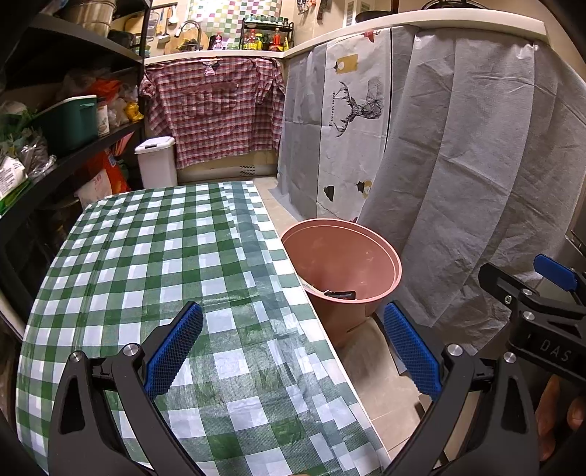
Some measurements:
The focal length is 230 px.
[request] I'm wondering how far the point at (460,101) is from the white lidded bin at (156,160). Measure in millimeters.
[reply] ~1178 millimeters.
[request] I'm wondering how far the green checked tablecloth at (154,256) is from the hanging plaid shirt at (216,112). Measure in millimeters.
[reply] ~1074 millimeters.
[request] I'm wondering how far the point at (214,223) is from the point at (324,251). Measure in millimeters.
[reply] ~275 millimeters.
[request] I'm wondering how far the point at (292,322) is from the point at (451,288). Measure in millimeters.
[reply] ~326 millimeters.
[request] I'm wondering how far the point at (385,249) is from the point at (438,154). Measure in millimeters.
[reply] ~241 millimeters.
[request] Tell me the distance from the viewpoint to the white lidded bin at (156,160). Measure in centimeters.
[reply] ~91.6 centimeters.
